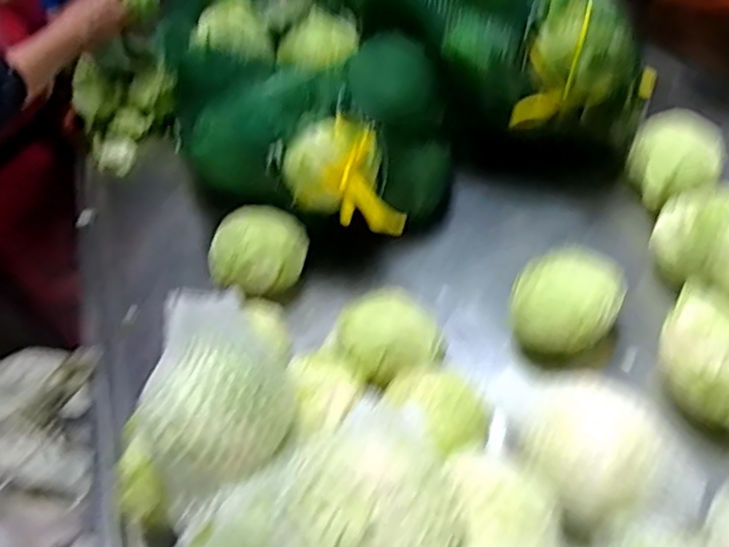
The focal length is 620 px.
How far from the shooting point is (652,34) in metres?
1.078

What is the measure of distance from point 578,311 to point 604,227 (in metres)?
0.263

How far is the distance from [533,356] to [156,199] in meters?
0.653

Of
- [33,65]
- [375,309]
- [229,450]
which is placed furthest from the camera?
[33,65]

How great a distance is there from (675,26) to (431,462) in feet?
3.226

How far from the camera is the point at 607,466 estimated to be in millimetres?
534

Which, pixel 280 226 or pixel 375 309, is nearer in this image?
pixel 375 309

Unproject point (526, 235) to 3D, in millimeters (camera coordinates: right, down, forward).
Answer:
(232, -56, 868)

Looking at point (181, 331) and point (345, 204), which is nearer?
point (181, 331)

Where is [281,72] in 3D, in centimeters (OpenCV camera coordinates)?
(-11.1, -27.1, 81.4)

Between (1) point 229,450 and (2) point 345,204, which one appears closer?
(1) point 229,450

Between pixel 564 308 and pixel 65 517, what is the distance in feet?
1.787

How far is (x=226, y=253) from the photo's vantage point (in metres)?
0.772

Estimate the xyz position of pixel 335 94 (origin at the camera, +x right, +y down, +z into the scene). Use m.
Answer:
(-0.035, -0.219, 0.736)

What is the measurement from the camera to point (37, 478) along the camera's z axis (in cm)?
67.6

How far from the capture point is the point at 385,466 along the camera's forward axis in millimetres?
466

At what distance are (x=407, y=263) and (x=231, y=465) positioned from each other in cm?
39.4

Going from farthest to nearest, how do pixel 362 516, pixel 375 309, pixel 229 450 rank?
pixel 375 309 > pixel 229 450 > pixel 362 516

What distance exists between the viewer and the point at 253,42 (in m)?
0.854

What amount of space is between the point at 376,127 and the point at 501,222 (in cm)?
25.3

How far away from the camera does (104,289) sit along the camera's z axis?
32.17 inches

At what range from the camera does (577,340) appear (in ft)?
2.179

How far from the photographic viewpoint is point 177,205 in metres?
1.012
